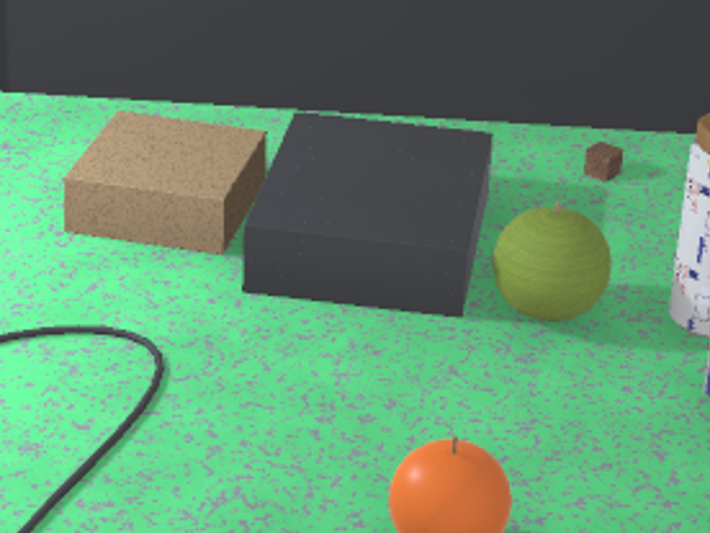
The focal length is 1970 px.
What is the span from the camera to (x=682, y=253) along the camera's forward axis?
132.7 centimetres

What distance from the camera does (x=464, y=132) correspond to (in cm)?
149.0

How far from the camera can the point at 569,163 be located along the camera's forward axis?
157.4cm

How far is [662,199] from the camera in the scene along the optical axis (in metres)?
1.53

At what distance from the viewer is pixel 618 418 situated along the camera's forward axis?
125.4 centimetres

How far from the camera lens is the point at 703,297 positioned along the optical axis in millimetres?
1324

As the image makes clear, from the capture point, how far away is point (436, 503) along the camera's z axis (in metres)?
1.08

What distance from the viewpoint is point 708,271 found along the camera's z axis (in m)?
1.31

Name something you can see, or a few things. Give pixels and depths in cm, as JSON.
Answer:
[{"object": "box", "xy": [369, 215], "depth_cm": 136.5}]
